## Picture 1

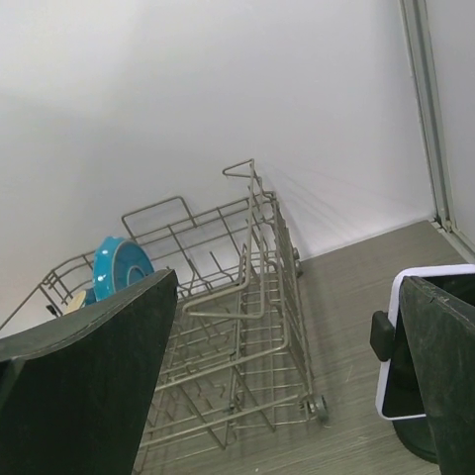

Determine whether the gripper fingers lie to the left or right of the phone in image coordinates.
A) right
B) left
B) left
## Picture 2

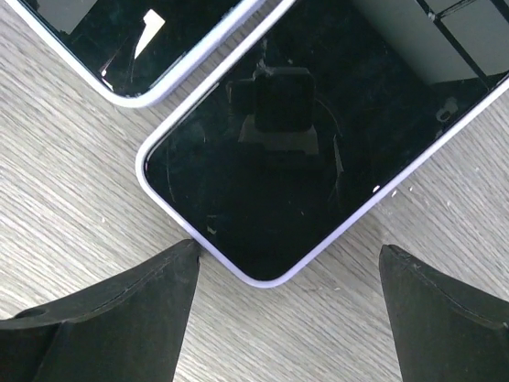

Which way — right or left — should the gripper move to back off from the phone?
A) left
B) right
A) left
